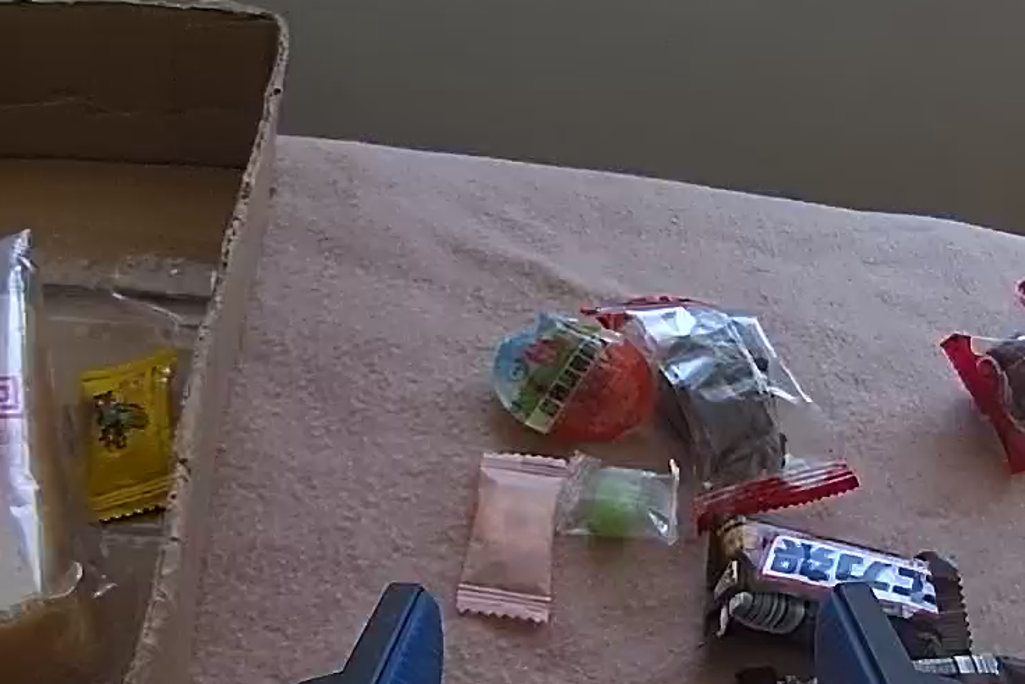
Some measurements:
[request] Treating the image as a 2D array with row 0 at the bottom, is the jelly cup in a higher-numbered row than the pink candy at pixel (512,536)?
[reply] yes
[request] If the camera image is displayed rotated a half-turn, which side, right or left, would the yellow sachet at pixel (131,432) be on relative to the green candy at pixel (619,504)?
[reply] right
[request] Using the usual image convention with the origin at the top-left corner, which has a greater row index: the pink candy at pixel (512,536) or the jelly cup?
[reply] the pink candy
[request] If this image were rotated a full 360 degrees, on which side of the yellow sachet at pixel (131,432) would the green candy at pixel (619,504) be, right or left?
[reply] right
